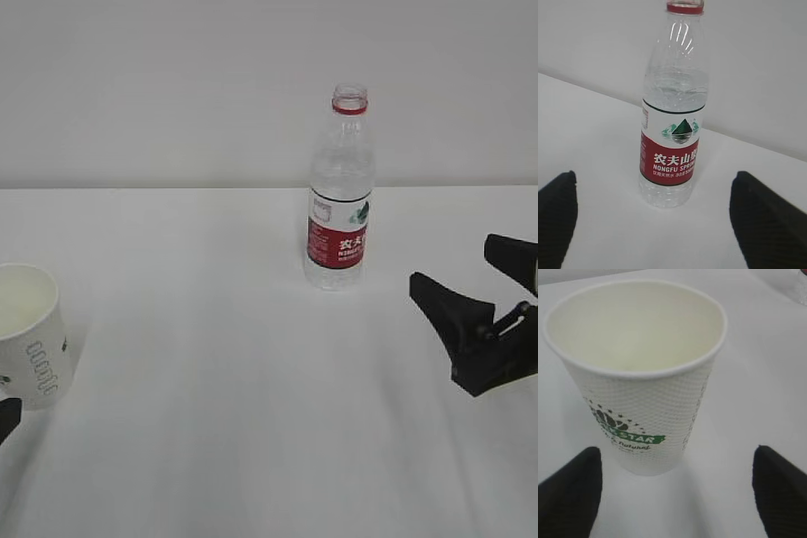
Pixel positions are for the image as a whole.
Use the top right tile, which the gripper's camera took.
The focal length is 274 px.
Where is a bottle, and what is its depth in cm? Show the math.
Pixel: (673, 107)
Opposite edges: (642, 100), (704, 105)
Apparent size = √((704 - 642)² + (105 - 100)²) = 62 px
True size ≈ 6.0 cm
Depth = focal length · true size / apparent size = 274 · 6.0 / 62 = 26.5 cm
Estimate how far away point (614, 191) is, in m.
0.331
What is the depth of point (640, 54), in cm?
49.4
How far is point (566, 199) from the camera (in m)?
0.100
